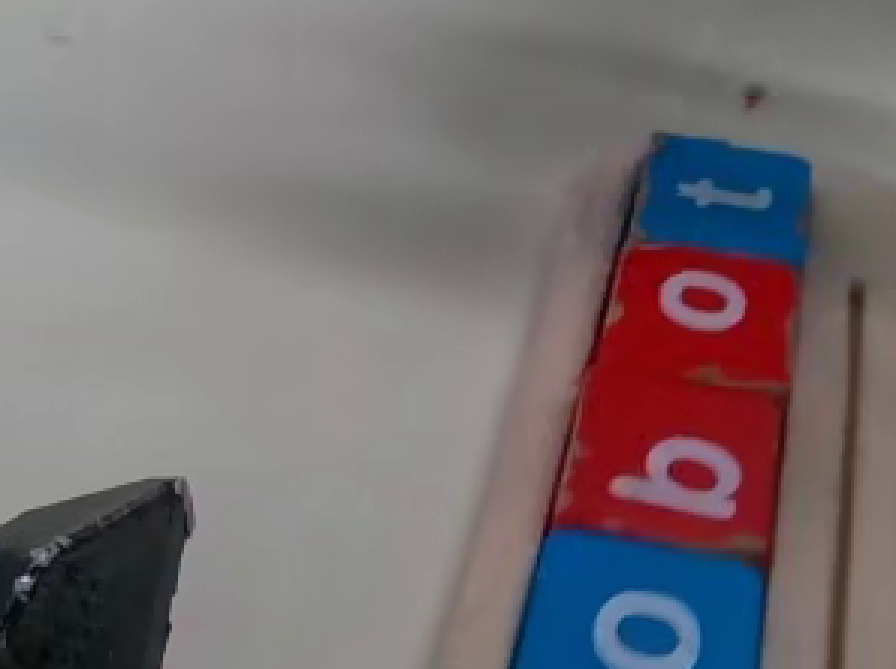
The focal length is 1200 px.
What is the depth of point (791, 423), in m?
0.191
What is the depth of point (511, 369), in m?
0.203
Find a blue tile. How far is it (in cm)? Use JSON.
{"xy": [641, 646], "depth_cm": 15.5}
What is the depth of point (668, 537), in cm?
16.6
